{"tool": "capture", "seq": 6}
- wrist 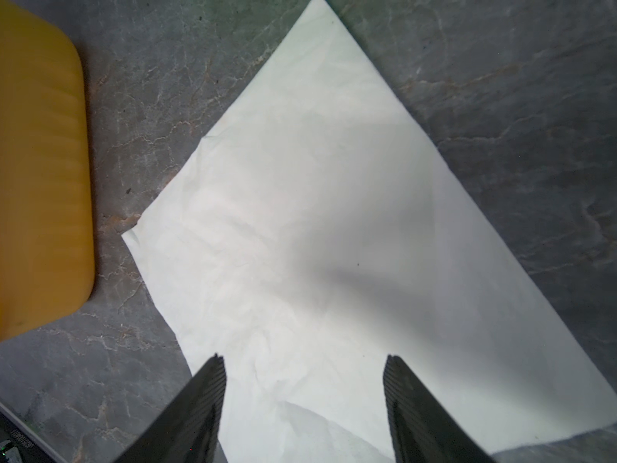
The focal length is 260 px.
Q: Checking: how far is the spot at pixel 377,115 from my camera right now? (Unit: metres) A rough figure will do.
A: 0.12 m
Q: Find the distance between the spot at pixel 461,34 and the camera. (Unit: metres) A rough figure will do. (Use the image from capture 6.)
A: 0.10 m
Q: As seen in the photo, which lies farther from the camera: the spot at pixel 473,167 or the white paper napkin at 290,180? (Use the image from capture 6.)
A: the white paper napkin at 290,180
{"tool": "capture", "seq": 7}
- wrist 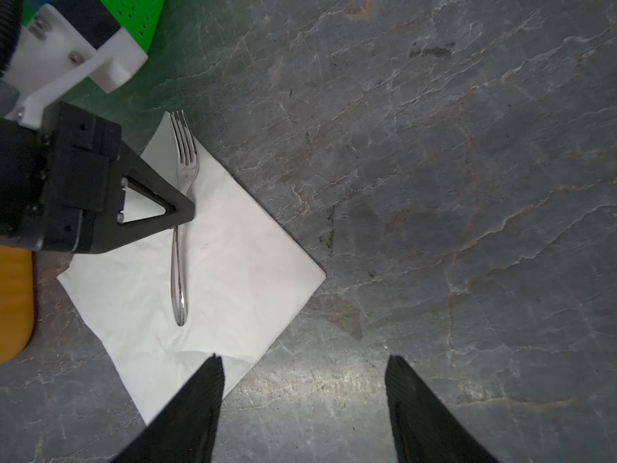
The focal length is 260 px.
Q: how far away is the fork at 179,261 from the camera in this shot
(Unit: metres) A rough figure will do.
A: 0.22 m
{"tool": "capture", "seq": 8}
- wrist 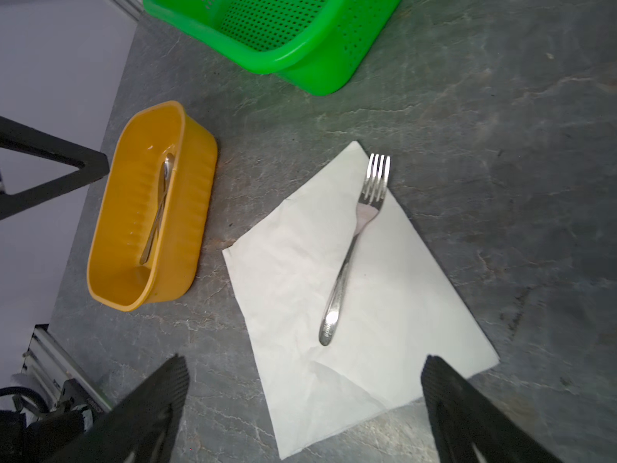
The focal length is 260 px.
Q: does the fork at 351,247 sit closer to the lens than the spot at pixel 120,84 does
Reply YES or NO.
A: YES
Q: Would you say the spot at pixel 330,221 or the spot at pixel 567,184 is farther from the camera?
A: the spot at pixel 330,221
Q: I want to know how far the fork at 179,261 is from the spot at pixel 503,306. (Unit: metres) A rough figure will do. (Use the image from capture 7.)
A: 0.24 m
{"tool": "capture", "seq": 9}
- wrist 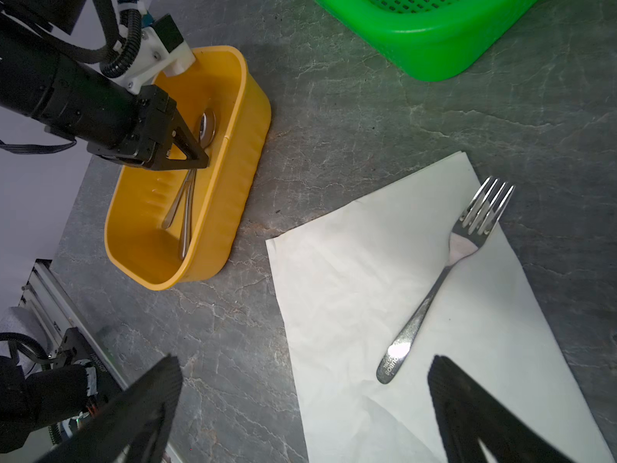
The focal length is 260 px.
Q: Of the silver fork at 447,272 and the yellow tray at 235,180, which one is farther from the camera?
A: the yellow tray
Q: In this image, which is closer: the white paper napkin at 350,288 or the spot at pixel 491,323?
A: the spot at pixel 491,323
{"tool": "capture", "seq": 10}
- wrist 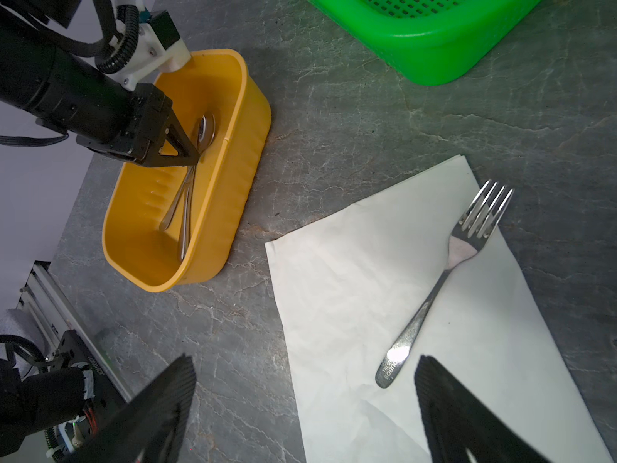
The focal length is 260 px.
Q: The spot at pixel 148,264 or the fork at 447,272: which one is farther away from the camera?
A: the spot at pixel 148,264
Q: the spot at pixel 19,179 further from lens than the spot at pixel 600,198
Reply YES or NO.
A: YES
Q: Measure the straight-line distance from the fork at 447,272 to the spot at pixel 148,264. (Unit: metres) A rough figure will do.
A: 0.31 m
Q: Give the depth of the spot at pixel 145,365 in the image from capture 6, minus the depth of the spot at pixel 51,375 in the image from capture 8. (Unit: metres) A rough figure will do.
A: -0.28 m
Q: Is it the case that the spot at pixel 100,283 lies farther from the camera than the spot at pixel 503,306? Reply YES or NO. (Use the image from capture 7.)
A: YES
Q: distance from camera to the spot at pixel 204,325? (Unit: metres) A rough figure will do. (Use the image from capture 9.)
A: 0.30 m
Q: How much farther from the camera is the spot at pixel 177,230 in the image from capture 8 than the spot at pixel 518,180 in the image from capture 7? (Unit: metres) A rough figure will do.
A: 0.14 m
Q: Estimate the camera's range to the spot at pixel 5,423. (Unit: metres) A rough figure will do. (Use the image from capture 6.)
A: 0.32 m
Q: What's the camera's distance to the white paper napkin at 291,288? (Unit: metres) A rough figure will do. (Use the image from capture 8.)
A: 0.26 m
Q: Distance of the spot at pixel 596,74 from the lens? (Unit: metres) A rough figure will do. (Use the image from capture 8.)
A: 0.18 m
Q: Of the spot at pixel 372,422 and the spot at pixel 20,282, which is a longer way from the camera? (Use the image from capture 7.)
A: the spot at pixel 20,282
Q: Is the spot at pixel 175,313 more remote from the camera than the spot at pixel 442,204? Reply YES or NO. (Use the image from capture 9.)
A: YES
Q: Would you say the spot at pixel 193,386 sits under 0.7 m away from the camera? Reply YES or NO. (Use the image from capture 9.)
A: YES
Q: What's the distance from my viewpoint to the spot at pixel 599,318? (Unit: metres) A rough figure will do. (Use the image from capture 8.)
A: 0.16 m
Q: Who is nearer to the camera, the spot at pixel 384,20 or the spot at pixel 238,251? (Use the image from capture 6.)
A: the spot at pixel 384,20
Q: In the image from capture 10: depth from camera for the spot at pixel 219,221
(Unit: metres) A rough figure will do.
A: 0.26 m
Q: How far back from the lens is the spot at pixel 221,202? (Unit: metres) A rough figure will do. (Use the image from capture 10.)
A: 0.26 m
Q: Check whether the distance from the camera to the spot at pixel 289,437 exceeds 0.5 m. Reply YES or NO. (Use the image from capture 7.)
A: NO
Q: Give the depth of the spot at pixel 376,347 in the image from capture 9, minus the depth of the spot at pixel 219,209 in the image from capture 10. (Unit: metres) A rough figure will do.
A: -0.04 m
